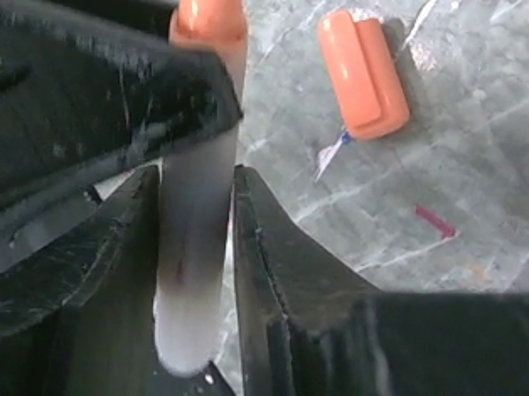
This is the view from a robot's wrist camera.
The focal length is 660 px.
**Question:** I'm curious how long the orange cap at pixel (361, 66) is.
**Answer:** 1.8 in

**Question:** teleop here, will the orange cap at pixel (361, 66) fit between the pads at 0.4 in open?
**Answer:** no

